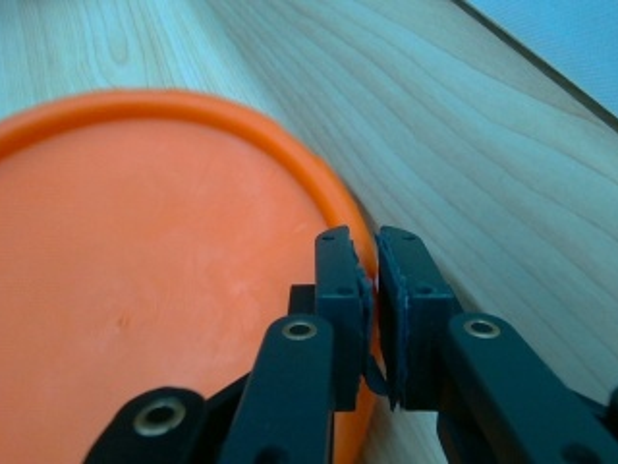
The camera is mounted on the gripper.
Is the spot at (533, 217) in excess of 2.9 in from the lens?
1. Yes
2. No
1. Yes
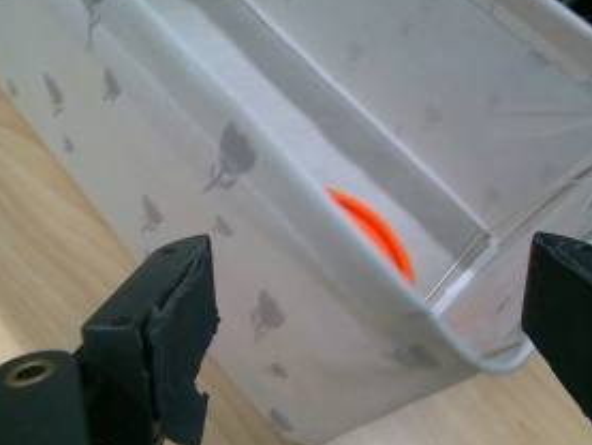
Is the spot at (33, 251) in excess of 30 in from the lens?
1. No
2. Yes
1. No
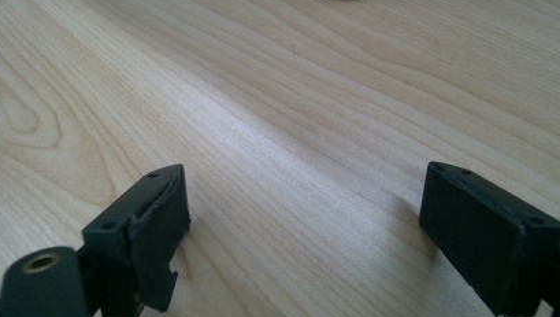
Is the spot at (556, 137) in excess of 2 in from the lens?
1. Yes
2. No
1. Yes
